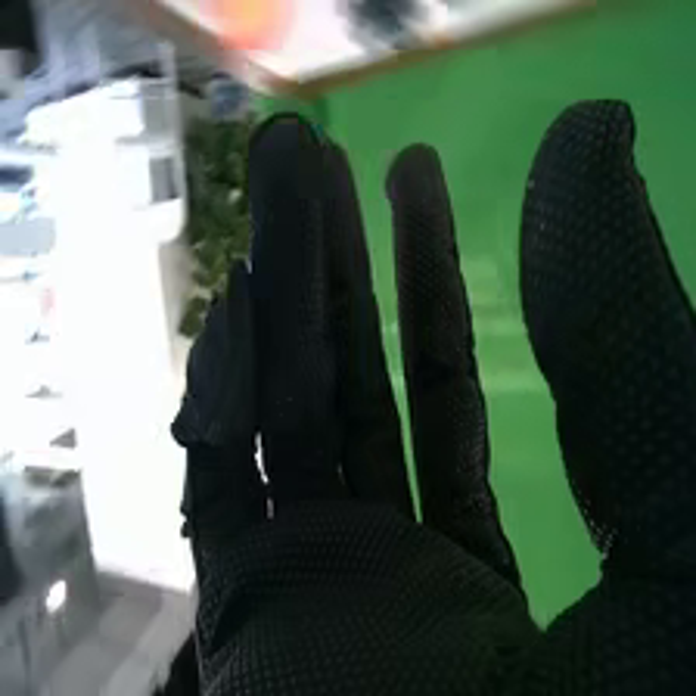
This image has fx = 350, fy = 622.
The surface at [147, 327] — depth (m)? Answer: The camera is 2.59 m from the surface at [147, 327].
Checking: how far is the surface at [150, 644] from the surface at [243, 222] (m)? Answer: Around 1.95 m, point to point.
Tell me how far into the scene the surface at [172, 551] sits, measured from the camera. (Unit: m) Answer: Looks like 2.81 m.
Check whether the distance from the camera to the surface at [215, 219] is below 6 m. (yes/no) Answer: Yes.
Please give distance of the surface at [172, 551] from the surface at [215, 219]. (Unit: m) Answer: I get 1.54 m.
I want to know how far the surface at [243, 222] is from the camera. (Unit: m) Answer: 2.60 m from the camera.
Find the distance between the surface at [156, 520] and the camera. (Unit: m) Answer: I'd estimate 2.81 m.
